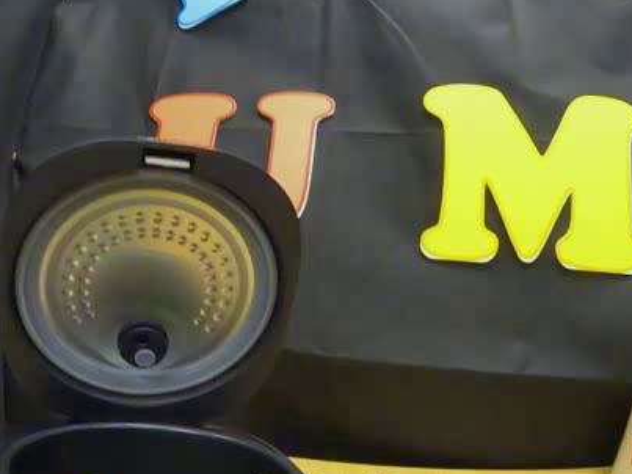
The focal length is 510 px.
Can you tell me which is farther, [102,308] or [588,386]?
[588,386]

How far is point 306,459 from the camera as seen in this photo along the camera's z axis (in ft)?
2.184

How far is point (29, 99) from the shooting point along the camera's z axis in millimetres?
835

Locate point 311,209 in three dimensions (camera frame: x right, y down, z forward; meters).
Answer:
(-0.006, -0.046, 0.735)

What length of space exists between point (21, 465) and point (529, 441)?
66.3 cm

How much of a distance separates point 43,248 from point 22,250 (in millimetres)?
15

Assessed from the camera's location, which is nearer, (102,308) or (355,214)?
(102,308)

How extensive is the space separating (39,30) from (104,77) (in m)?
0.216

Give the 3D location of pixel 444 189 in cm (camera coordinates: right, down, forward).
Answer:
(18.3, -7.9, 68.6)

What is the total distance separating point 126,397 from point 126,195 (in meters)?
0.178

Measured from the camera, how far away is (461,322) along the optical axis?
2.148ft

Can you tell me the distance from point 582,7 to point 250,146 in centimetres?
62.3

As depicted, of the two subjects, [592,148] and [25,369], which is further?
[592,148]

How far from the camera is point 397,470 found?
64.3 cm

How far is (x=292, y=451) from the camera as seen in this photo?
689mm

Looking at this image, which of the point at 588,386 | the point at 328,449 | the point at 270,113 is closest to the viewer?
the point at 588,386

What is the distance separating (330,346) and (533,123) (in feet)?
1.534

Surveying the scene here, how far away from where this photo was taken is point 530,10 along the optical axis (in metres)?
0.670

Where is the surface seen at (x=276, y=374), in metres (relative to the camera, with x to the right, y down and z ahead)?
(-0.054, 0.225, 0.693)

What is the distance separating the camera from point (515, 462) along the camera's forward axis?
63.7 cm

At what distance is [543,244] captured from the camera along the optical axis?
2.089ft

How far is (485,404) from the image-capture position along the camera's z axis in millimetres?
639

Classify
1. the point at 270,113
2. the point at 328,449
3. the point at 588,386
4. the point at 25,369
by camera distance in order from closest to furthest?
the point at 25,369 → the point at 588,386 → the point at 328,449 → the point at 270,113
